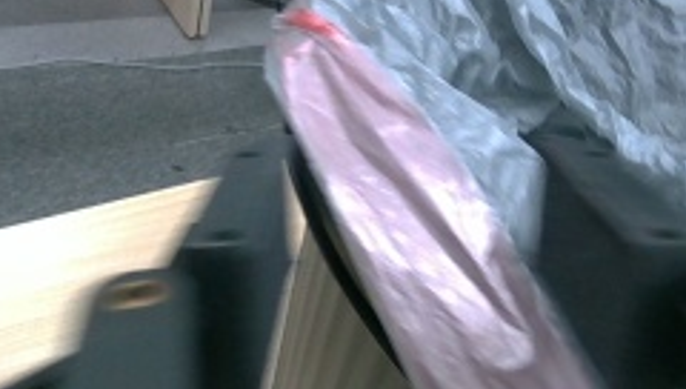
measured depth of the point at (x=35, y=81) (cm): 148.9
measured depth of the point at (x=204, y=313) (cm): 7.7
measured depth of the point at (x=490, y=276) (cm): 9.0
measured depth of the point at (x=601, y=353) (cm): 8.2
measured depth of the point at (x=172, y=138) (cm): 146.4
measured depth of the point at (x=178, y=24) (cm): 182.6
